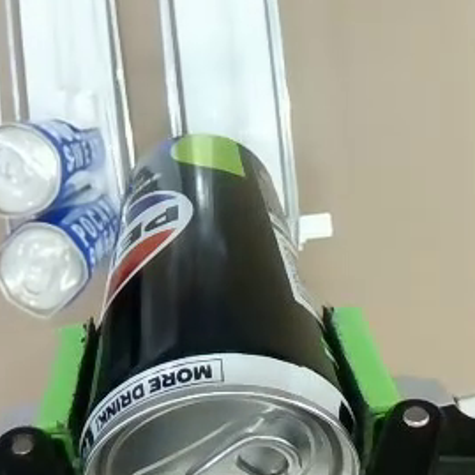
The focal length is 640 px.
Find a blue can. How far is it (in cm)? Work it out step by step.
Pixel: (30, 168)
Endpoints: (33, 123), (42, 211)
Size in the image = sqrt((42 - 33)**2 + (211 - 123)**2) = 88 px
True size ~ 4.7 cm
Distance from the camera = focal length * true size / size in the image = 640 * 4.7 / 88 = 34.2 cm
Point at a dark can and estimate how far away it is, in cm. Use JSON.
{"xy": [218, 451], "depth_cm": 10.7}
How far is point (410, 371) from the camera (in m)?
0.48
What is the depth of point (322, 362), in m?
0.11
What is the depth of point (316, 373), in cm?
10.9
